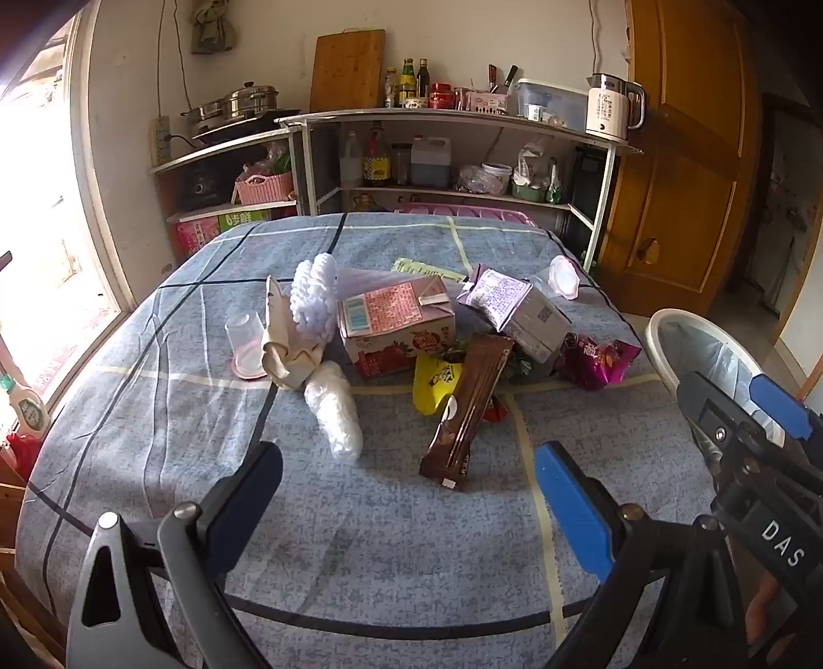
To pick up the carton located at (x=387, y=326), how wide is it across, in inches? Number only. 2.7
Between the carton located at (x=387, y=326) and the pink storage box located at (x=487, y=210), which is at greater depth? pink storage box
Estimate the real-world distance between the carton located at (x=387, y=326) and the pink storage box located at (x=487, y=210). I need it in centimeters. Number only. 115.6
